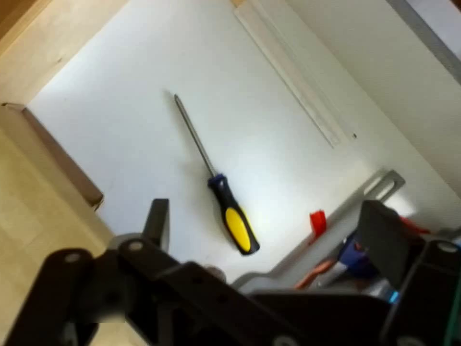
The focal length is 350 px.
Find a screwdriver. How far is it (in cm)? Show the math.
Position in the image: (236, 224)
Edge pixels: (174, 100), (251, 253)
Span in the image = √((251 − 174)² + (253 − 100)²) = 171 px
Real span ≈ 19.2 cm
Depth = focal length × real span / span in the image = 350 × 19.2 / 171 = 39.3 cm
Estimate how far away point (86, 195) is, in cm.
42.0
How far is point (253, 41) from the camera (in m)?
0.380
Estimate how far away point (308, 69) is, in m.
0.376
